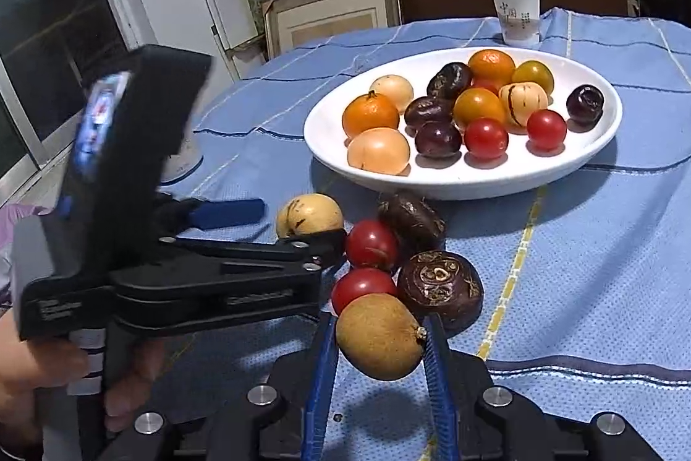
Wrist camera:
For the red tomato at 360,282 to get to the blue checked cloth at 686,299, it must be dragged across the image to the right.
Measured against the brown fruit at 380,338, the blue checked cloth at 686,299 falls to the right in the image.
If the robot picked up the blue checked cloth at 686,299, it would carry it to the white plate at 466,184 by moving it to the left in the frame.
